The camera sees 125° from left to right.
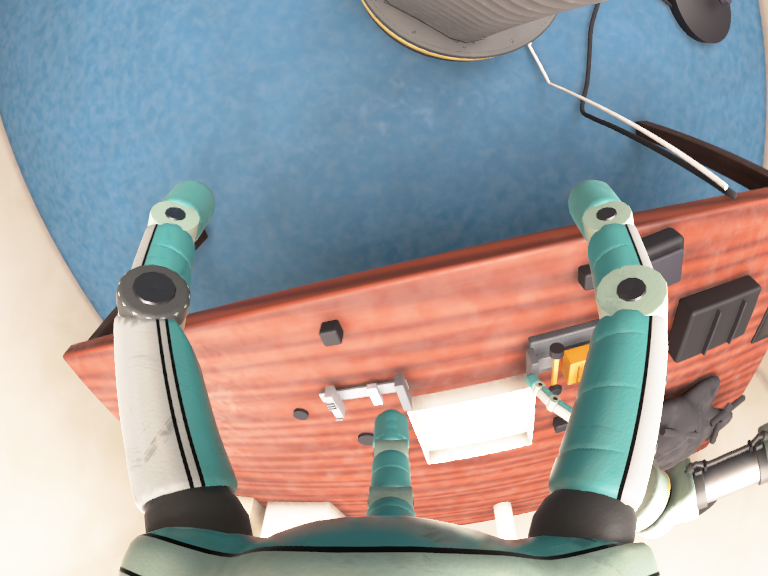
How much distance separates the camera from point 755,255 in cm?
41.5

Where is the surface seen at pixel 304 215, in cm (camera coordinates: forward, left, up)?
(123.3, 28.7, 26.1)

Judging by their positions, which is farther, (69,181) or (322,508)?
(69,181)

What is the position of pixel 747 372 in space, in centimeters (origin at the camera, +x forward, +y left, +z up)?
(61.5, -106.2, -24.7)

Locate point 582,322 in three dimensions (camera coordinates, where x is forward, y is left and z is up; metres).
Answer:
(0.505, -0.319, -0.055)

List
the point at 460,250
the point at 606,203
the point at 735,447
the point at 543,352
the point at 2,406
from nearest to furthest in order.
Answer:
1. the point at 606,203
2. the point at 460,250
3. the point at 543,352
4. the point at 2,406
5. the point at 735,447

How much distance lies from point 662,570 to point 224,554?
1.72 metres

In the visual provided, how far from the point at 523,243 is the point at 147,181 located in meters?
1.37

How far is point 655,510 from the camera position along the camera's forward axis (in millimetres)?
243

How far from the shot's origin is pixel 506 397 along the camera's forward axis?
1.975ft

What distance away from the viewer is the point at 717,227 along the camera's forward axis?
395 millimetres

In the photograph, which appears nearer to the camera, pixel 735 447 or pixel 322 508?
pixel 322 508

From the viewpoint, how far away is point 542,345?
510 mm

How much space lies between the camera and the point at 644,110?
94.0cm

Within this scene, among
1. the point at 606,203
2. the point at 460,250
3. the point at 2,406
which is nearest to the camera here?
the point at 606,203

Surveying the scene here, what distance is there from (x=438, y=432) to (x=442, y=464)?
0.493 ft

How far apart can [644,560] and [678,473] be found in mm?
413

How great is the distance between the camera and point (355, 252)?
131.5cm

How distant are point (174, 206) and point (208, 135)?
4.013 ft

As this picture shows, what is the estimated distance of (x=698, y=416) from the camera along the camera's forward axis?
55.7cm

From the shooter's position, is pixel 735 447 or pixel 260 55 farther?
pixel 735 447

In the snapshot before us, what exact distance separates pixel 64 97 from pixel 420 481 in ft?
6.37

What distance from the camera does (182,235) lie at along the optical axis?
86 mm
